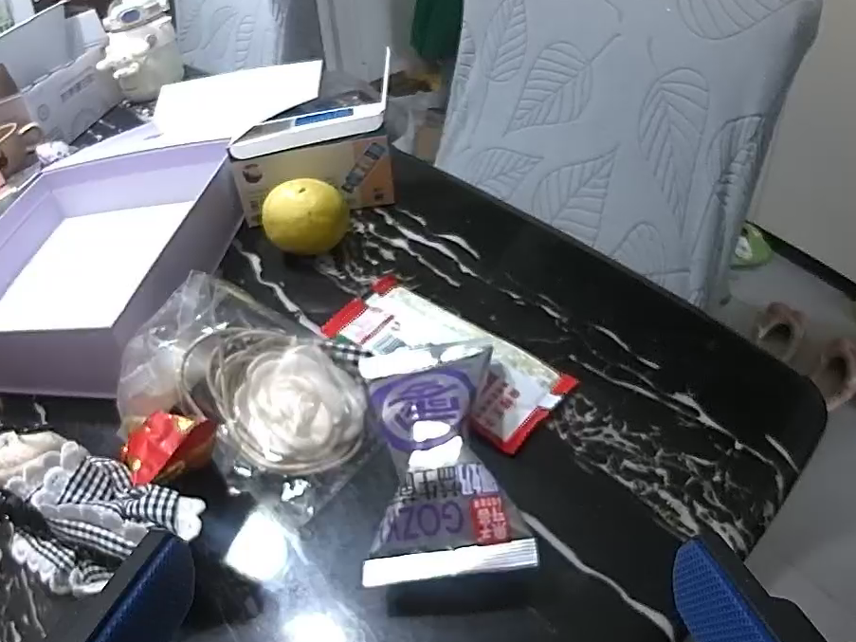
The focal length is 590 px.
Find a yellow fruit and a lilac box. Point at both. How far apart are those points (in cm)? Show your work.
Yellow fruit: at (306, 213), depth: about 35.9 cm
Lilac box: at (38, 312), depth: about 38.0 cm
Gap in the image plane: about 23.5 cm
Depth gap = 38.0 - 35.9 = 2.1 cm
Distance = sqrt(gap in the image plane^2 + depth gap^2) = sqrt(23.5^2 + 2.1^2) = 23.6 cm
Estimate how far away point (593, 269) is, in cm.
36.9
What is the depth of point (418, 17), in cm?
192.9
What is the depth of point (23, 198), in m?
0.418
